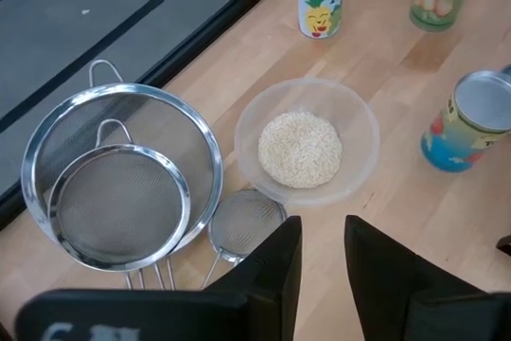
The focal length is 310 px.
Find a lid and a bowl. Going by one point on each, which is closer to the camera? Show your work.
Lid: at (491, 96), depth ≈ 29.1 cm
Bowl: at (319, 96), depth ≈ 37.3 cm
Compare the depths: 29.1 < 37.3
Answer: lid
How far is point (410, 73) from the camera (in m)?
0.420
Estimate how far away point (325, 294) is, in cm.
31.5
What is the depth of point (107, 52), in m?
1.378
